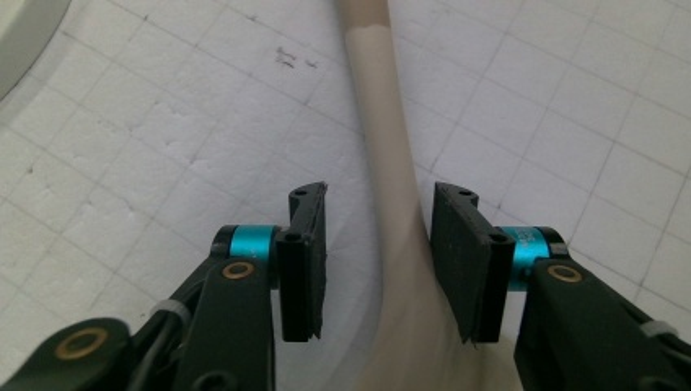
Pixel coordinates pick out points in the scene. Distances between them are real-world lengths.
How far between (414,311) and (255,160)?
70mm

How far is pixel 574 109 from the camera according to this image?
11.9 cm

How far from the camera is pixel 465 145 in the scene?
0.118 metres

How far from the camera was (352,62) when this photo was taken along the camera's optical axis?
12.3cm

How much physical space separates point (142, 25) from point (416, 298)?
0.136m

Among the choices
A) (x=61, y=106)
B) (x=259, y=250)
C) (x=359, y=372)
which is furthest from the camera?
(x=61, y=106)

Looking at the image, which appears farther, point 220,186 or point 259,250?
point 220,186

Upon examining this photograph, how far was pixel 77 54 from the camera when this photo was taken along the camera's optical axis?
0.424 feet

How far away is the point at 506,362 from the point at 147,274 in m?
0.108

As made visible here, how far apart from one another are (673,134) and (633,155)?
0.016m

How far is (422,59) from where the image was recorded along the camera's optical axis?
124 mm

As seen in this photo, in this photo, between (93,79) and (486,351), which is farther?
(93,79)

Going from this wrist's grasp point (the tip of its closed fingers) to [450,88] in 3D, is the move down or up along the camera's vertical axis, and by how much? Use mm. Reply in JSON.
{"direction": "up", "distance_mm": 44}

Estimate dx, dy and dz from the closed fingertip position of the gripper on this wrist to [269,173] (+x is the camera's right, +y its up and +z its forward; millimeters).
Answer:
(-35, 15, 4)

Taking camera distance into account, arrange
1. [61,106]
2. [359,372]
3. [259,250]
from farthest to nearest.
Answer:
[61,106], [359,372], [259,250]

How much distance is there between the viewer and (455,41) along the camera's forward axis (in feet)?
0.411

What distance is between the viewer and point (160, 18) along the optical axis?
0.131 metres

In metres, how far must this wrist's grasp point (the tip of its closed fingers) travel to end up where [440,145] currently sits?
0.033

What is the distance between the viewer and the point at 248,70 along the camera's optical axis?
0.126 meters

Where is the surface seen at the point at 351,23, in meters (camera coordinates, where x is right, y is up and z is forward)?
(0.002, 0.061, 0.124)

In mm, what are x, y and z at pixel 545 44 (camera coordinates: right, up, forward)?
(70, 53, 124)

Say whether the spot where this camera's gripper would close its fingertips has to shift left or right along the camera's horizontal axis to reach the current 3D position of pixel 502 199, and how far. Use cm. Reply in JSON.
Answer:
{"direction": "right", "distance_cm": 4.1}

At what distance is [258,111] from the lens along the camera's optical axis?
122mm

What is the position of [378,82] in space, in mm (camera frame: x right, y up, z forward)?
(11, 38, 118)

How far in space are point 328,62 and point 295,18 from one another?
22 mm

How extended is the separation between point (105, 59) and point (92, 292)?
83 mm
